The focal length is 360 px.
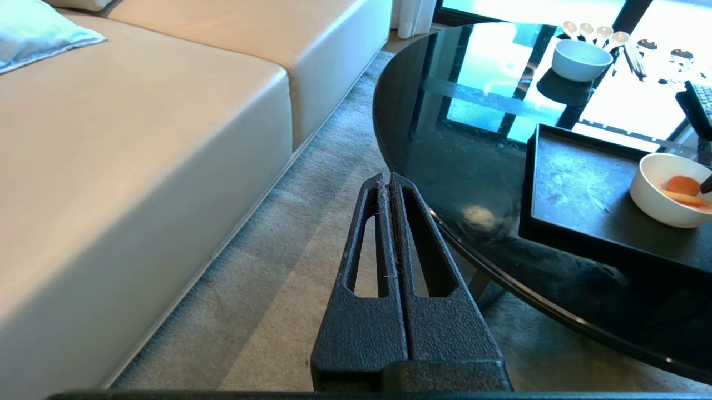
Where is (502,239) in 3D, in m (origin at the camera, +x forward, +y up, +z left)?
(0.480, -0.041, -0.194)

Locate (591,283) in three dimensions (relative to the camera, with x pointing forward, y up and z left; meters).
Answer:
(0.440, -0.091, -0.288)

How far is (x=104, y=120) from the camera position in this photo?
0.619 meters

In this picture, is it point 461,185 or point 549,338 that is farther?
point 549,338

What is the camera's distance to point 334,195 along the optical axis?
1132 millimetres

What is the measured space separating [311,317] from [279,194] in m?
0.428

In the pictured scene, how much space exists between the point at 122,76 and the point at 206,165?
0.284m

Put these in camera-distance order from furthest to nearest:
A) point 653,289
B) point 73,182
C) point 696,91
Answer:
point 696,91, point 73,182, point 653,289

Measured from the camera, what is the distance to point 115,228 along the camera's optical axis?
495 mm

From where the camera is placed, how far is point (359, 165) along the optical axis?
1.226 m

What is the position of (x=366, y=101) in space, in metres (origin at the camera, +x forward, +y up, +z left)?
(1.481, 0.431, -0.049)

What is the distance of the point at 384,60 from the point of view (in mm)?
1784

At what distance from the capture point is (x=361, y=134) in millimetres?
1339

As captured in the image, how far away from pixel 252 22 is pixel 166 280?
2.260ft

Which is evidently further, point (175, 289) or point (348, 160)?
point (348, 160)

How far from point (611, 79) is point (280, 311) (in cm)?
93.0

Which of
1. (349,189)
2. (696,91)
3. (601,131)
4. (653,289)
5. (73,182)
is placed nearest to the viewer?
(653,289)

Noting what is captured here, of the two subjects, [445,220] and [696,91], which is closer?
[445,220]

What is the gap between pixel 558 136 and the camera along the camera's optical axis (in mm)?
632

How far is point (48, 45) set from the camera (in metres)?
0.733

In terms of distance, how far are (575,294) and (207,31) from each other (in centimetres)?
96.0

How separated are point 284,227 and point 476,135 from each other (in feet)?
1.992

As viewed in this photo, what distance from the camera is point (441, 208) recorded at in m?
0.513
